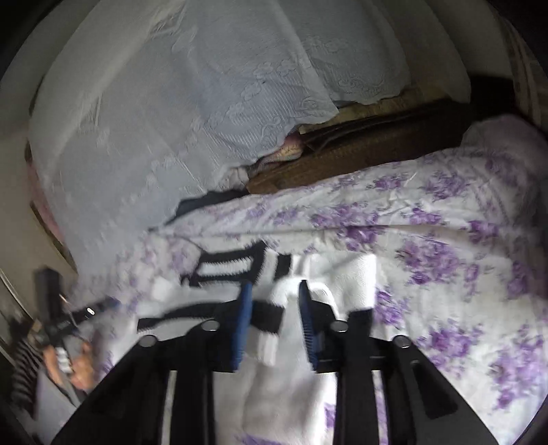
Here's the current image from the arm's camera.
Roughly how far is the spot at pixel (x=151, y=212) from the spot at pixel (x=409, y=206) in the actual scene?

0.776m

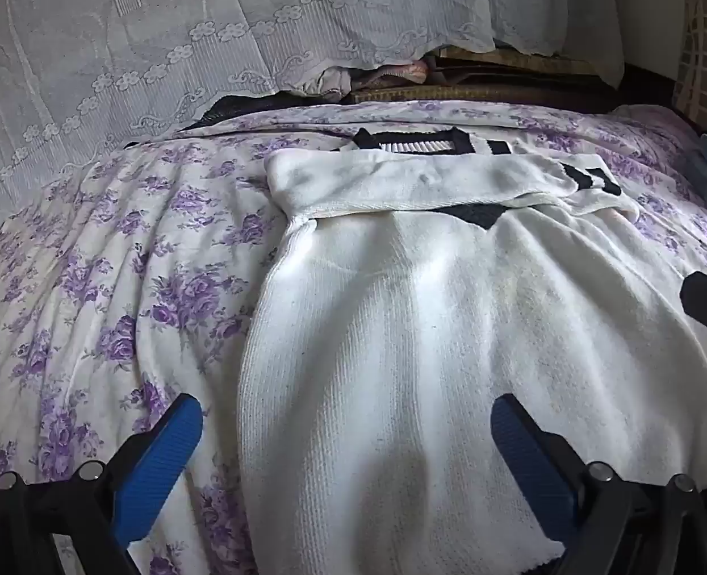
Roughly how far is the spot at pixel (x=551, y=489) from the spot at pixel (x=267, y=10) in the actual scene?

0.743m

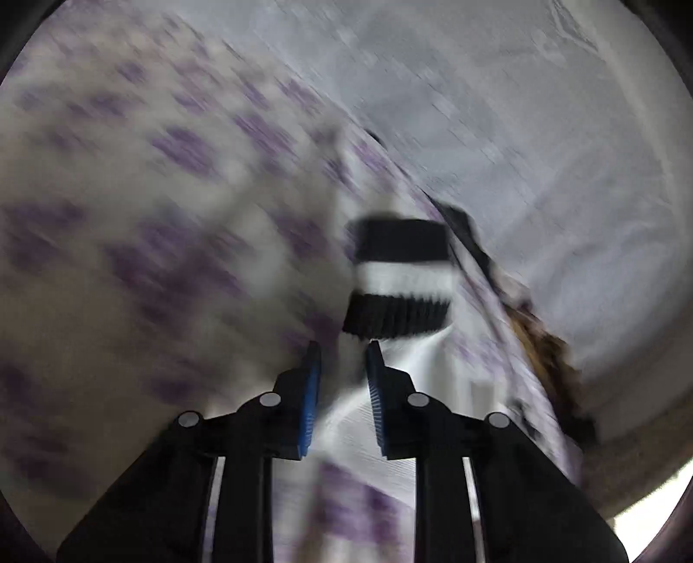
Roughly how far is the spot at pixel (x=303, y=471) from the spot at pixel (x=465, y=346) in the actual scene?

0.253m

